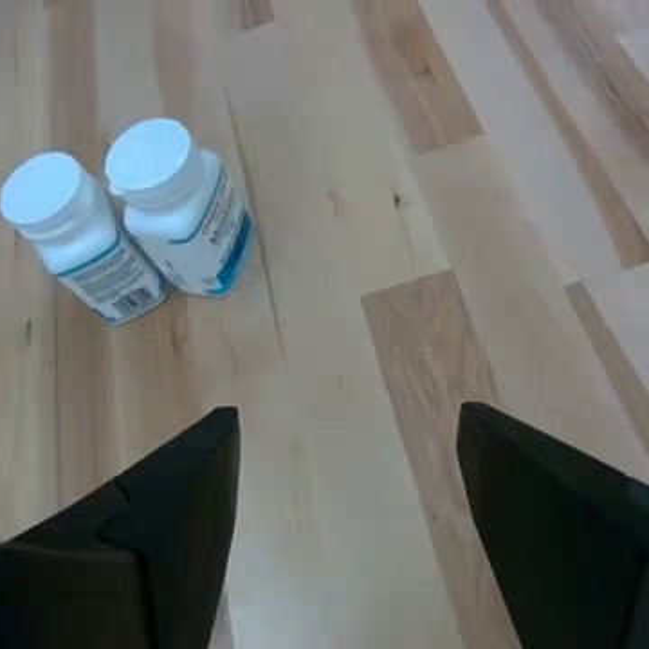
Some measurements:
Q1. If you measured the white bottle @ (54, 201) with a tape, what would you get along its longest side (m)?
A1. Best guess, 0.089m.

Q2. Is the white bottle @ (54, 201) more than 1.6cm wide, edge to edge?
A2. yes

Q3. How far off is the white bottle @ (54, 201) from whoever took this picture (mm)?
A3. The camera is 245mm from the white bottle @ (54, 201).

